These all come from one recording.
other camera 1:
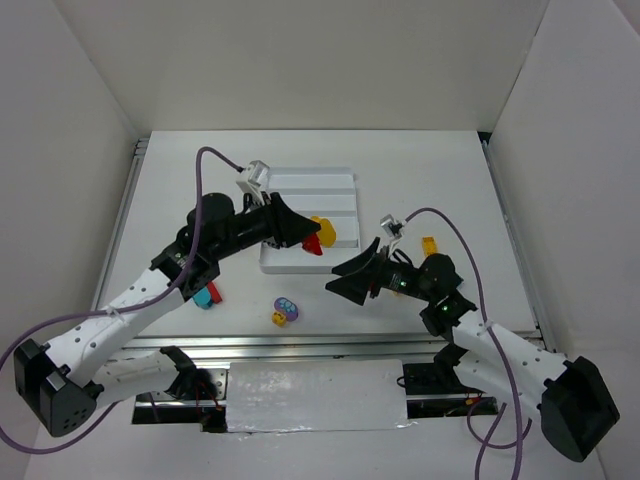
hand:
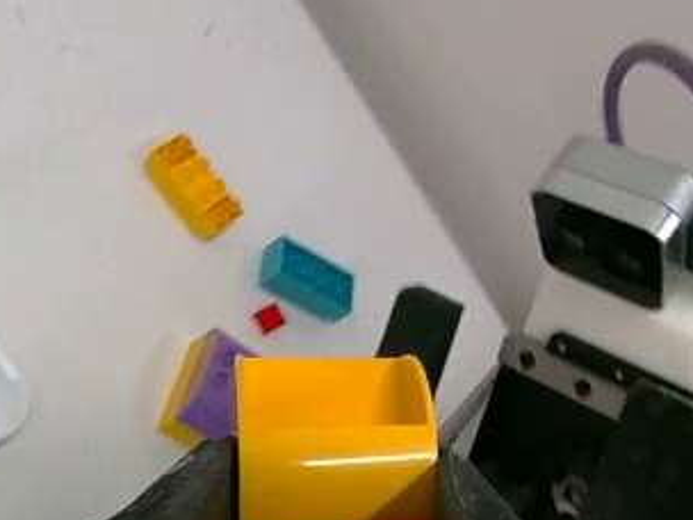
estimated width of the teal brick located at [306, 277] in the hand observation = 4.0 centimetres.
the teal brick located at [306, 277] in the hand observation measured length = 6.8 centimetres.
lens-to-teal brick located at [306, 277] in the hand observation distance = 58.9 centimetres.
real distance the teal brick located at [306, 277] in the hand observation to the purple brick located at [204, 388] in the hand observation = 13.9 centimetres.
